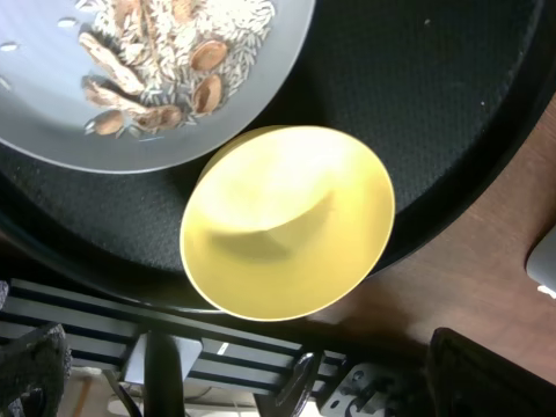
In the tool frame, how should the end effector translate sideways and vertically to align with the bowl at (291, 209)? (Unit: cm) 2.9 centimeters to the right, then 3.4 centimeters down.
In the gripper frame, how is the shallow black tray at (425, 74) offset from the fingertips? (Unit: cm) 11.0 centimeters to the right, then 5.0 centimeters up, then 17.4 centimeters forward.
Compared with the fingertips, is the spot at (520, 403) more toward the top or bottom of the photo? Bottom.
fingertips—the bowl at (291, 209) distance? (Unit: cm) 16.3 centimeters.
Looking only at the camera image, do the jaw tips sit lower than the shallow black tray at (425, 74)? Yep.
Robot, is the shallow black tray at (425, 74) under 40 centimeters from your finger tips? Yep.
